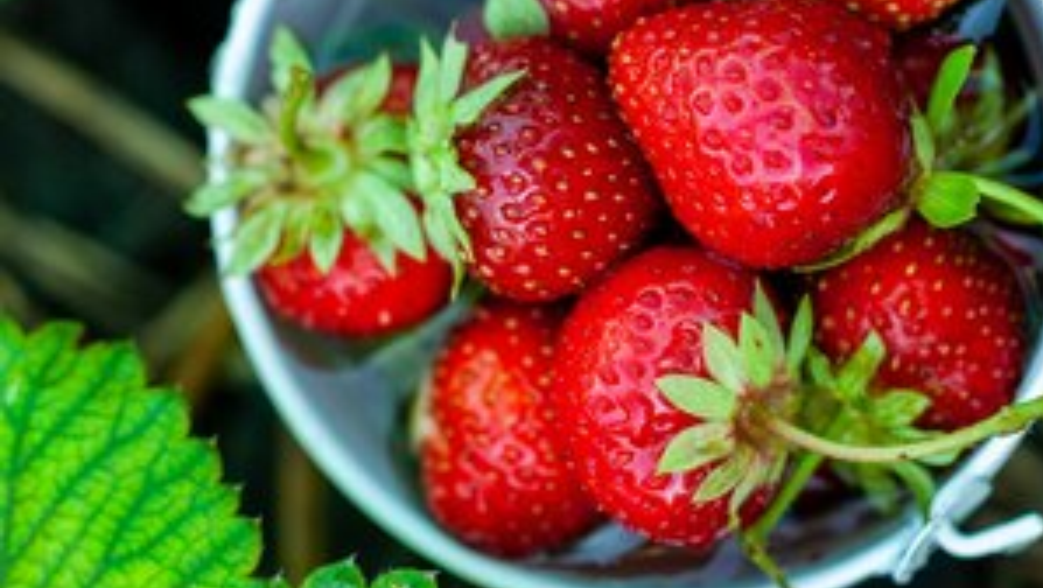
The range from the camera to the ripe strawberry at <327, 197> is 45.5cm.
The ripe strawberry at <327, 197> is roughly 2.6cm across.
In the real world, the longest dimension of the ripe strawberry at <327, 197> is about 3.7cm.
